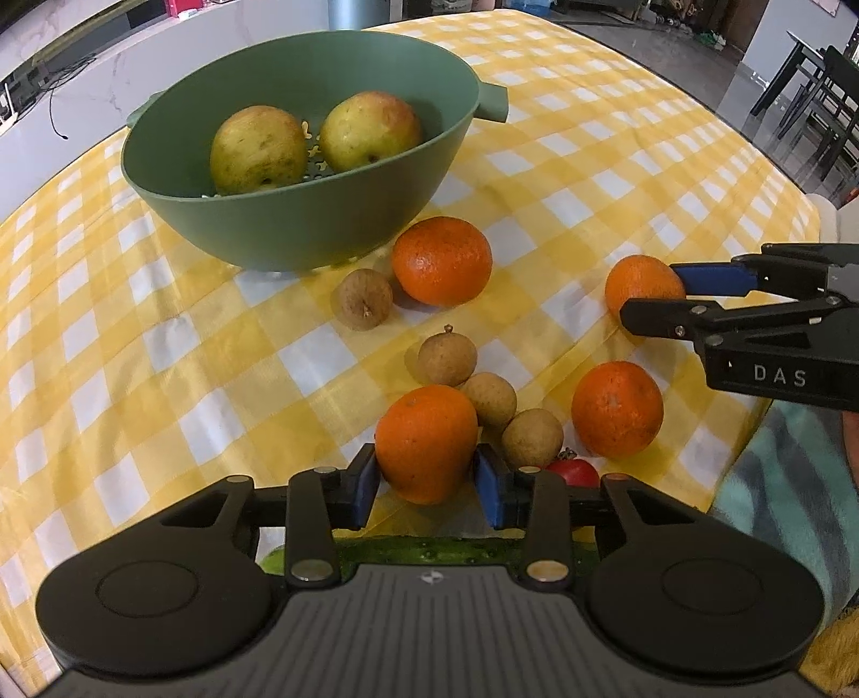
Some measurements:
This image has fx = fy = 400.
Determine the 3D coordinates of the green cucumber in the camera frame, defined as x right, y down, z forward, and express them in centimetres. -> (-0.4, 6.6, 12.3)
